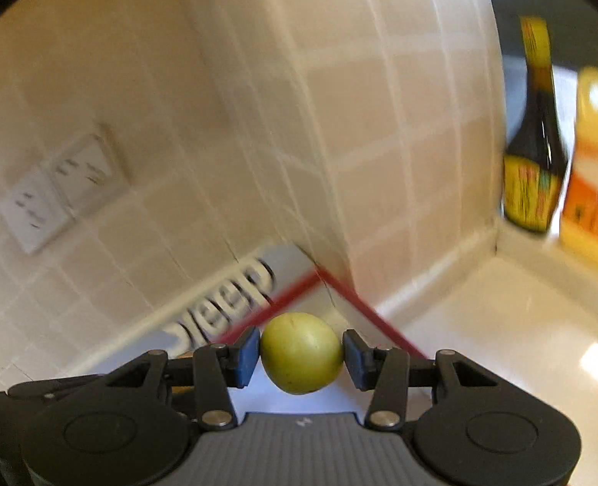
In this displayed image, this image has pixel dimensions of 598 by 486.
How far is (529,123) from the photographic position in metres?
0.234

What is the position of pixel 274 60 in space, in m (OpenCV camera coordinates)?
(-0.017, -0.123, 0.166)

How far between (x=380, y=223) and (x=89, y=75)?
35.4 cm

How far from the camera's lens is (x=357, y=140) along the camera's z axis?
0.645 feet

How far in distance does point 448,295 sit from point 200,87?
1.289 ft

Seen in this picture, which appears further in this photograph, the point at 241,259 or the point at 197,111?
the point at 241,259

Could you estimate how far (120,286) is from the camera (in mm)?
342

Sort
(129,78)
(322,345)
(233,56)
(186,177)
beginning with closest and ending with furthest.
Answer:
1. (322,345)
2. (233,56)
3. (129,78)
4. (186,177)

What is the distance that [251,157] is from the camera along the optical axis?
0.341m

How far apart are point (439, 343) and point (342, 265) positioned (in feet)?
0.481

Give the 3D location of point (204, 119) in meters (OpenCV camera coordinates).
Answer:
(-0.114, -0.150, 0.314)

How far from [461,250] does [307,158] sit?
0.755 ft

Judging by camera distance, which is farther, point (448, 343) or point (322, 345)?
point (448, 343)

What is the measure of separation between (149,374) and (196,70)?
0.333 metres

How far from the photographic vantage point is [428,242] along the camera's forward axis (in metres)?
0.281

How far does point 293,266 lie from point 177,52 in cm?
29.6

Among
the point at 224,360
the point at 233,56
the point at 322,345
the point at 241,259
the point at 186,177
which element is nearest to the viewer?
the point at 224,360

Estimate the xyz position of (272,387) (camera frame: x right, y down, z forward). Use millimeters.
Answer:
(-26, 138, 255)

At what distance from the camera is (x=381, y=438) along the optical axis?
0.046 m

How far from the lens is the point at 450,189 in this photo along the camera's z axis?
0.264 m

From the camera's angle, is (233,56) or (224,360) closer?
(224,360)

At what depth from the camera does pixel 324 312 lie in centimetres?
28.9

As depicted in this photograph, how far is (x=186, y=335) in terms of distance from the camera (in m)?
0.343
